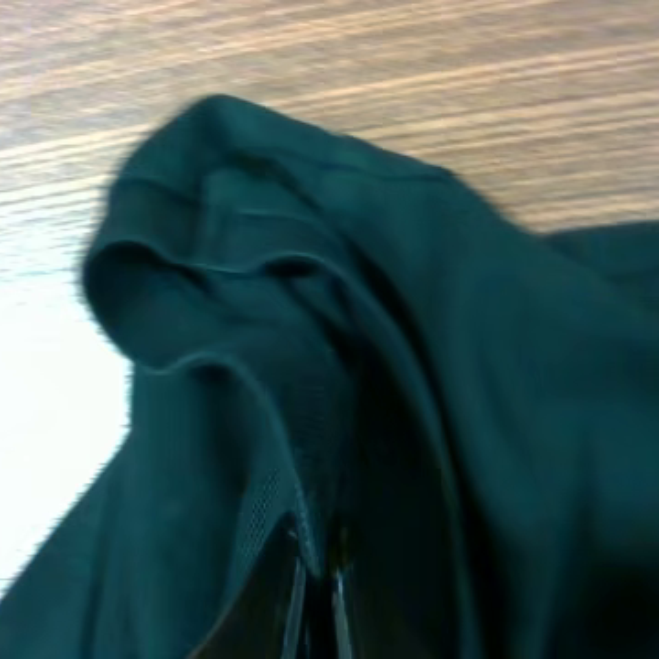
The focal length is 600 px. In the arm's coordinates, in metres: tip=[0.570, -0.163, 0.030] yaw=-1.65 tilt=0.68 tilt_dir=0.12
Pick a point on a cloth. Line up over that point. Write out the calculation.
Cloth: pixel (603, 399)
Where the gripper would land: (344, 519)
Offset right in the image ≈ 0.054 m
Offset up in the image ≈ 0.025 m
Image right, in the arm's axes = (cos(yaw), sin(yaw)) = (cos(-1.65), sin(-1.65)) = (-0.079, -0.997)
Image up, in the arm's axes = (-sin(yaw), cos(yaw)) = (0.997, -0.079)
Move = offset right × image right + offset up × image up = 0.054 × (-0.079, -0.997) + 0.025 × (0.997, -0.079) = (0.021, -0.056) m
New position = tip + move = (0.570, -0.163) + (0.021, -0.056) = (0.591, -0.219) m
Length of the move = √(0.021² + (-0.056)²) = 0.060 m
Already lined up (within 0.02 m)? 0.060 ≥ 0.02, so no
